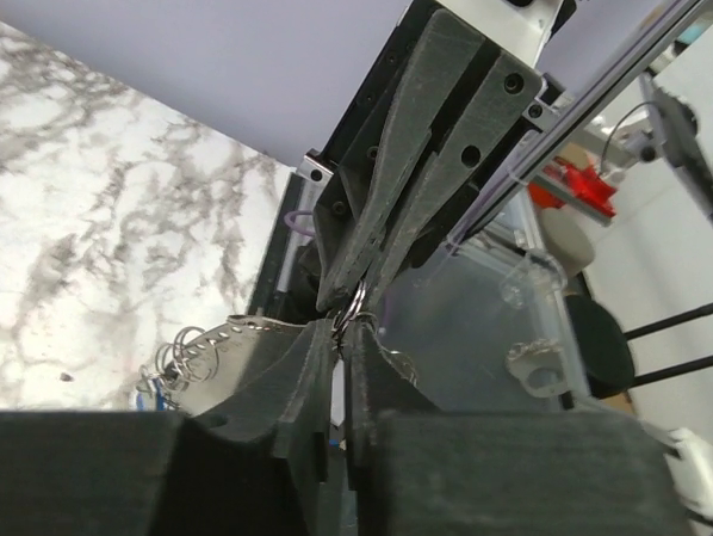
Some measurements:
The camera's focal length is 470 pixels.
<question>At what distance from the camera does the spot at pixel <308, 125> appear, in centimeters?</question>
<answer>76.1 centimeters</answer>
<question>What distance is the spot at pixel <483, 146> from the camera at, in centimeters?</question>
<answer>18.2 centimeters</answer>
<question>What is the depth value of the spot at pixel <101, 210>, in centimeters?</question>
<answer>55.2 centimeters</answer>
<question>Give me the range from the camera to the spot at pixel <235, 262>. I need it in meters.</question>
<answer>0.608 meters</answer>
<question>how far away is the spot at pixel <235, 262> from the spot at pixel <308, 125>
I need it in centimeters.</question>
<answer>28.1 centimeters</answer>
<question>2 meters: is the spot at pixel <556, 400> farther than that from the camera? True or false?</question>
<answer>false</answer>
